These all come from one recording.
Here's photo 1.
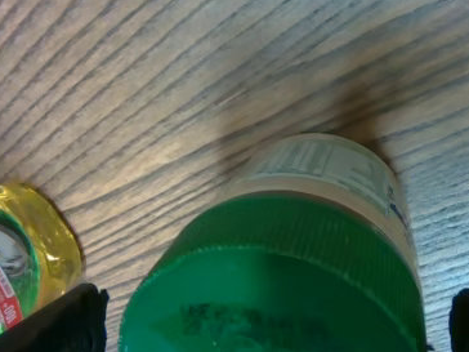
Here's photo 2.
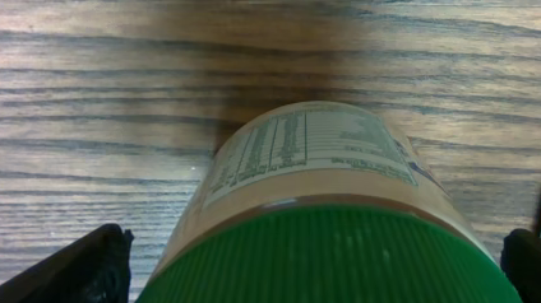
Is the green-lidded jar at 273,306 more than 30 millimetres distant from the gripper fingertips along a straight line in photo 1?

no

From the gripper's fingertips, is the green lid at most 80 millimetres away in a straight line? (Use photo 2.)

yes

